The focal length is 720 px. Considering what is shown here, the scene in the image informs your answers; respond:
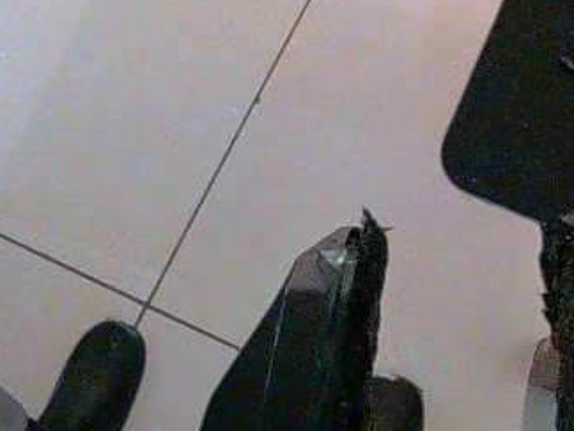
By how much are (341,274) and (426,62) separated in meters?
0.700

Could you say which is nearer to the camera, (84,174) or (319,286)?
(319,286)

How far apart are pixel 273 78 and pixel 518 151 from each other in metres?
0.269

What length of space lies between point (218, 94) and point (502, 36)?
30.9cm

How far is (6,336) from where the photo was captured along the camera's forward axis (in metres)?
0.735

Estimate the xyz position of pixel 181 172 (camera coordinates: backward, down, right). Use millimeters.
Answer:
(-747, -44, -104)

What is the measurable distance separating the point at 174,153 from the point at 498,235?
13.23 inches

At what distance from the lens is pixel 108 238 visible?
0.747 metres

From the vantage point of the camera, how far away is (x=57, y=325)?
73.2 centimetres

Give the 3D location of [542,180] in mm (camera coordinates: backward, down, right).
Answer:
(-689, -34, 254)

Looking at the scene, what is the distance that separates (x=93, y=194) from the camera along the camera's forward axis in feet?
2.488

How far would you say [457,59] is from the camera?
0.750 metres

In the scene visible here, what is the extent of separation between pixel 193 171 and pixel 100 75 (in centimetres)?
15.1

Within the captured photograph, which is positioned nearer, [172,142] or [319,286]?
[319,286]

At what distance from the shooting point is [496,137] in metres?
0.709

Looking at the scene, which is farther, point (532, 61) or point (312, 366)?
point (532, 61)

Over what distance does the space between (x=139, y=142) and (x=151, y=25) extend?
0.446 feet

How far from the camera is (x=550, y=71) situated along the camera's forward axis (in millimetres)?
716

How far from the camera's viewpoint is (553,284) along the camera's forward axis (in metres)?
0.113

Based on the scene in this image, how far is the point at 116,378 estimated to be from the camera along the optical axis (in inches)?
26.87

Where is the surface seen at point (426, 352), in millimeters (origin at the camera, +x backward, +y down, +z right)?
(-675, 127, 131)
